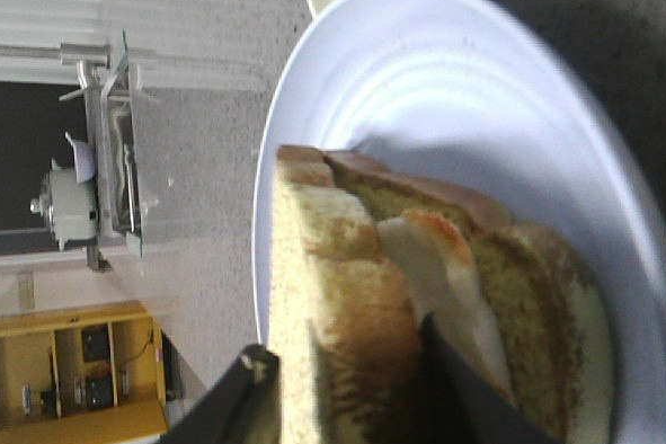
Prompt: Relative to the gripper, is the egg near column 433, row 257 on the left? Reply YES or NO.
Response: NO

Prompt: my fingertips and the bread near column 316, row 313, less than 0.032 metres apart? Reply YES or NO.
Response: YES

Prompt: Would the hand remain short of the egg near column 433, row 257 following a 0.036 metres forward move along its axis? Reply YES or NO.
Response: NO

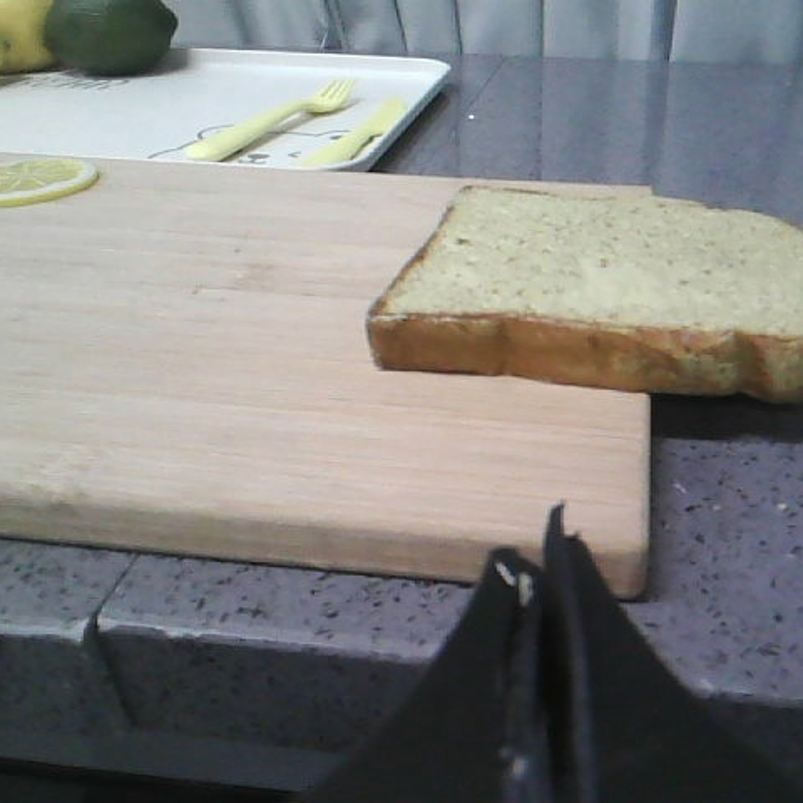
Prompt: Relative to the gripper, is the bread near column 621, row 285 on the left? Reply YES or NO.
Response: NO

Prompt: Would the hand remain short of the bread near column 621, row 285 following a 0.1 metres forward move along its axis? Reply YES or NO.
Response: YES

